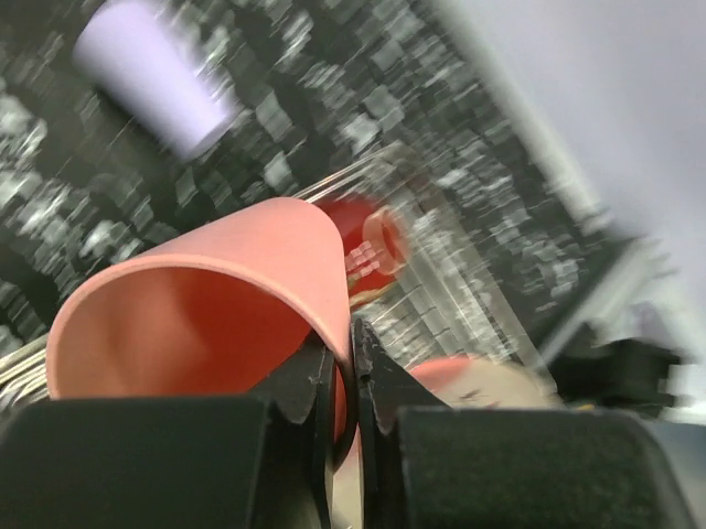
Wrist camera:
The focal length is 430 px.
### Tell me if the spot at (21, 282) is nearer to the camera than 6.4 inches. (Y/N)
N.

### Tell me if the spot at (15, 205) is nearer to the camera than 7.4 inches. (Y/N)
N.

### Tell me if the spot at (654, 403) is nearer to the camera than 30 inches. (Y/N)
Y.

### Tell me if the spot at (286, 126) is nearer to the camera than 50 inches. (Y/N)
Y.

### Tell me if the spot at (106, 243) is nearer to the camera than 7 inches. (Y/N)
N.

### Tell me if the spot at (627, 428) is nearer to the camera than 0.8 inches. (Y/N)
N.

